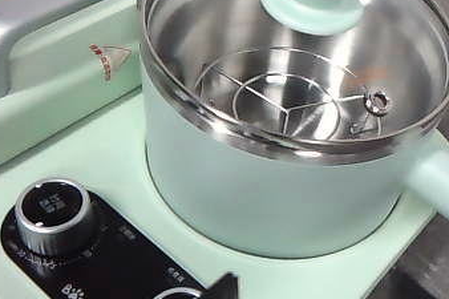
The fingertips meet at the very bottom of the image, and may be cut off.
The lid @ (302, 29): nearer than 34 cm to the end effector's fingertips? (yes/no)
Yes
